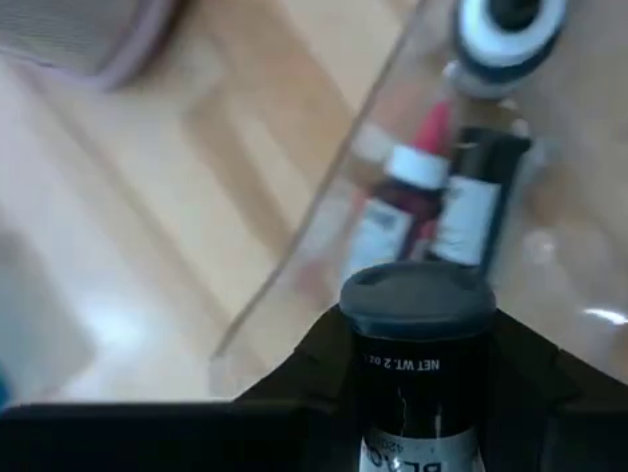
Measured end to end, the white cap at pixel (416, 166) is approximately 28 mm.
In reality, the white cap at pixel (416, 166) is 17 mm wide.
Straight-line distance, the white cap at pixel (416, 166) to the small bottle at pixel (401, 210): 22 mm.
